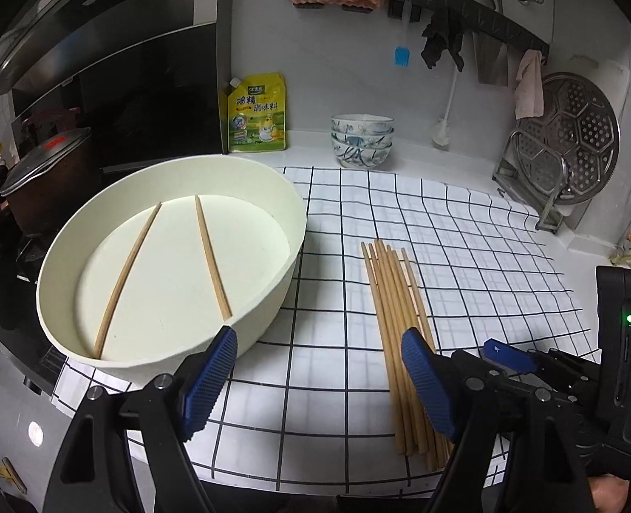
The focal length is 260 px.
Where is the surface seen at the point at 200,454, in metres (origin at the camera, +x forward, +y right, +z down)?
(0.136, -0.086, 0.145)

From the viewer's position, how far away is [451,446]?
146 millimetres

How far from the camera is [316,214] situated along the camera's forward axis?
1.186 feet

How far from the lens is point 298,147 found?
0.553 meters

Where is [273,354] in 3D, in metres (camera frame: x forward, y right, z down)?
(0.211, -0.036, 0.084)

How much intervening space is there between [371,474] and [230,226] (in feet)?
0.943

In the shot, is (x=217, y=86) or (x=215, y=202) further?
(x=217, y=86)

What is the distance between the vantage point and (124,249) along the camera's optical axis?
256mm

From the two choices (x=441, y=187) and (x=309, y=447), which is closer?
(x=309, y=447)

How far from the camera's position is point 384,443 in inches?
6.15

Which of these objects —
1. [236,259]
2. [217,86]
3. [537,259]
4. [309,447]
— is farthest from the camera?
[217,86]

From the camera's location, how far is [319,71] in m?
0.447

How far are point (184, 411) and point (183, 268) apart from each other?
20.6 cm

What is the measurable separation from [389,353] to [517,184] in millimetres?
613

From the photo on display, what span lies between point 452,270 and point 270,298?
24.5cm

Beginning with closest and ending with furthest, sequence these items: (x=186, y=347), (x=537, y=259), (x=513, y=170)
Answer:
(x=186, y=347)
(x=537, y=259)
(x=513, y=170)

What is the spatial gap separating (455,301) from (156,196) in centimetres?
41.5

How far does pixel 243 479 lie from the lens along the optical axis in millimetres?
126

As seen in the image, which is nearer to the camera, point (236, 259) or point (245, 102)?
point (236, 259)

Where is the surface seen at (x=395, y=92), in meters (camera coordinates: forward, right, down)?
(0.465, 0.171, -0.357)

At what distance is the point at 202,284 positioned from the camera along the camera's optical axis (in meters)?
0.230

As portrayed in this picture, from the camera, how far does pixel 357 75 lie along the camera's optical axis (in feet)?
1.464

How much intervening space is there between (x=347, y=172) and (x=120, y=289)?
1.243ft
